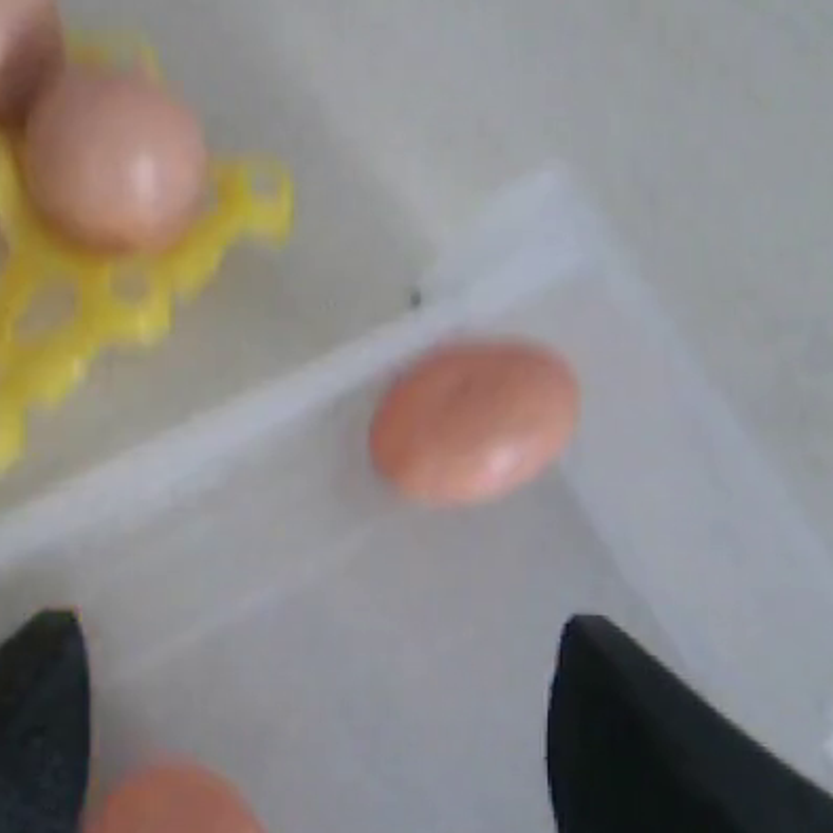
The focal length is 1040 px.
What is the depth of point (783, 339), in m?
0.345
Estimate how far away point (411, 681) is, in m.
0.281
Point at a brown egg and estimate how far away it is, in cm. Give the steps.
Position in the image: (474, 421)
Edge pixels: (373, 422), (576, 422)
Span in the image = 576 − 373 = 203 px
True span ≈ 5.0 cm
Depth = focal length × true span / span in the image = 1040 × 5.0 / 203 = 25.6 cm
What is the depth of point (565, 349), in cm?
32.2
